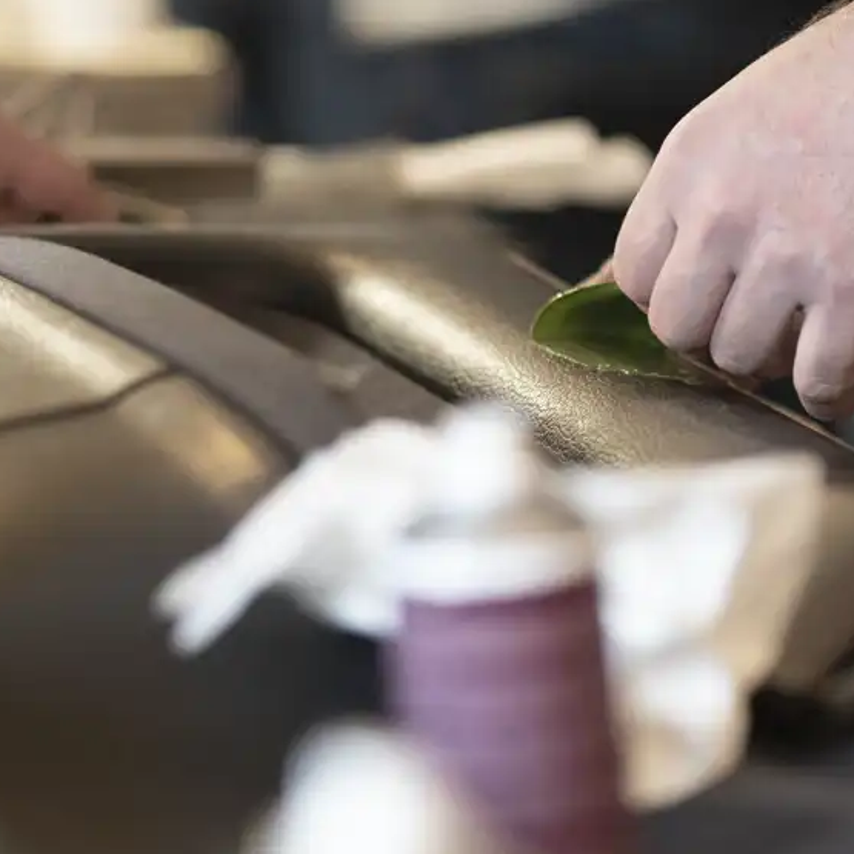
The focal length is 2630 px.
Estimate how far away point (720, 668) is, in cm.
72.0
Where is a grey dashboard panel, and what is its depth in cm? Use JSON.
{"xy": [631, 417], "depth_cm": 94.6}
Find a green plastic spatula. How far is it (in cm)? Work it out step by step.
Pixel: (608, 336)
Endpoints: (543, 308), (708, 379)
Apparent size = √((708 − 543)² + (379 − 308)²) = 180 px
Real size ≈ 7.0 cm
Distance = focal length × real size ÷ apparent size = 2630 × 7.0 ÷ 180 = 102.3 cm
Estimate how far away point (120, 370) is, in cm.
85.1
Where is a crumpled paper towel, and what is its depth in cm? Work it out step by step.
Pixel: (653, 580)
Endpoints: (171, 576), (791, 613)
Apparent size = √((791 − 171)² + (613 − 576)²) = 621 px
Real size ≈ 16.9 cm
Distance = focal length × real size ÷ apparent size = 2630 × 16.9 ÷ 621 = 71.6 cm
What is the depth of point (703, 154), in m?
0.963
